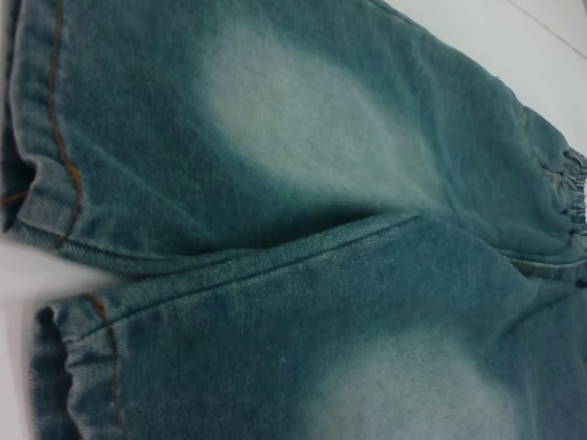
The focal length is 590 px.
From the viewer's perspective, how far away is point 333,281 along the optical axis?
245 millimetres

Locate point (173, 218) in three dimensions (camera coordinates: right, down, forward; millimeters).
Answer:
(-45, -1, 221)

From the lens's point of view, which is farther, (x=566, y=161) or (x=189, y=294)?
(x=566, y=161)

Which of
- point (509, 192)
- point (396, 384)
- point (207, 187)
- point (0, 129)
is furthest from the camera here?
point (509, 192)

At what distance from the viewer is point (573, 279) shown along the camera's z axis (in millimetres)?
444

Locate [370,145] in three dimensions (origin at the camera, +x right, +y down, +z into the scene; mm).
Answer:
(44, -43, 339)

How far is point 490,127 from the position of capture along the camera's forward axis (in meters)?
0.440

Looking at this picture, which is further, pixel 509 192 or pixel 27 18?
pixel 509 192

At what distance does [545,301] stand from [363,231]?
210 millimetres

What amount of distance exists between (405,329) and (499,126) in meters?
0.216

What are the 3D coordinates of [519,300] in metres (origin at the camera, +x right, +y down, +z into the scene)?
(0.133, 0.048, 0.352)

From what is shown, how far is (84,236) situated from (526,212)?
357 millimetres

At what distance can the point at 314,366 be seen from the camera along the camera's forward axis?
9.93 inches

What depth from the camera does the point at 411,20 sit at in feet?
1.352

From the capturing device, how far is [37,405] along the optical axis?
0.557ft

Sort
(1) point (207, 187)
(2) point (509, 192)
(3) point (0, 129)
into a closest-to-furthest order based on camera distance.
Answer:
(3) point (0, 129) → (1) point (207, 187) → (2) point (509, 192)

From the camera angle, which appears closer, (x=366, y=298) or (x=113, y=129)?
(x=113, y=129)

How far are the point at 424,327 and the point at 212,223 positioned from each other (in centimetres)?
13.3

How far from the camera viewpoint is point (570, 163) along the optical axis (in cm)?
51.6

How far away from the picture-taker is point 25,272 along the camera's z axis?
18.1 centimetres

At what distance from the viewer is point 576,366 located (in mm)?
419

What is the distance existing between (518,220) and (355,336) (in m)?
0.225

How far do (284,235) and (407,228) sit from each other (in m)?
0.061
